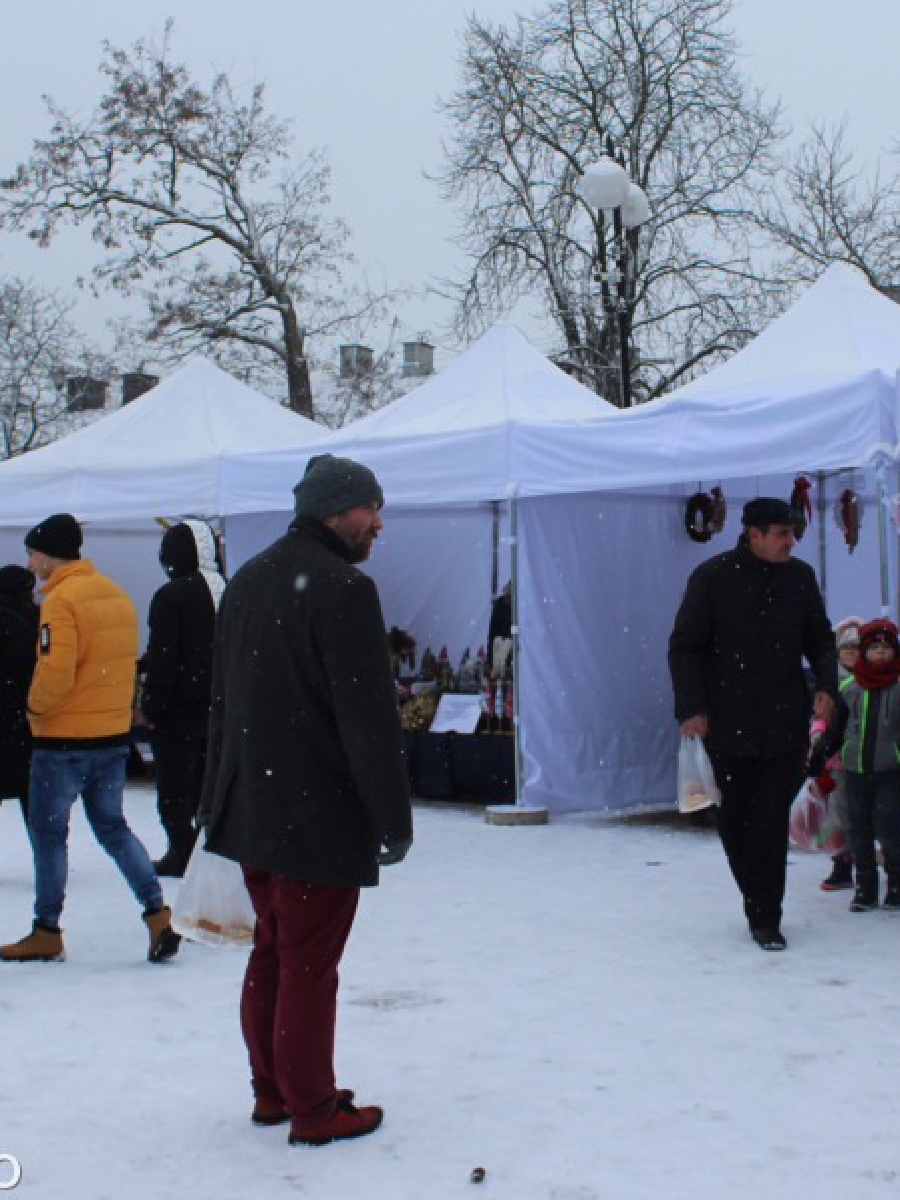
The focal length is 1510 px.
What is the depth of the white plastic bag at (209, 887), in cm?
397.5
